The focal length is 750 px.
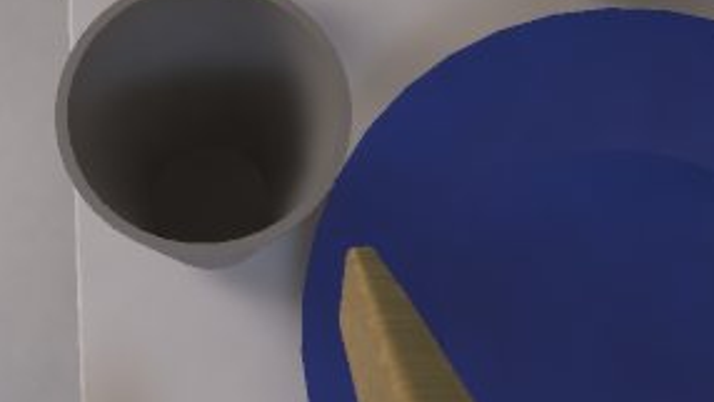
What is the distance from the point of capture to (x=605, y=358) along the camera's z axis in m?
0.301

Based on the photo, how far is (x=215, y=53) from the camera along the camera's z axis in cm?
22.2

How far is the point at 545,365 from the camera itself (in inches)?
11.66

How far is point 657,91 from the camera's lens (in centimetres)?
32.1

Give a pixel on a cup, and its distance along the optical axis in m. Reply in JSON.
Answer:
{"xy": [203, 118], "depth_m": 0.266}

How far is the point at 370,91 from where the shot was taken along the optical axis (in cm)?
31.2

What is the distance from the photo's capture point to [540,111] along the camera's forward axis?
311 millimetres

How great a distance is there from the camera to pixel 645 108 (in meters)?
0.320

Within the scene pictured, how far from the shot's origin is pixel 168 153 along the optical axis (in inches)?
10.97

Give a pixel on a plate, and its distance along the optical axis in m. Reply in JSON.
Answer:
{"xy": [692, 325], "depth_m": 0.309}
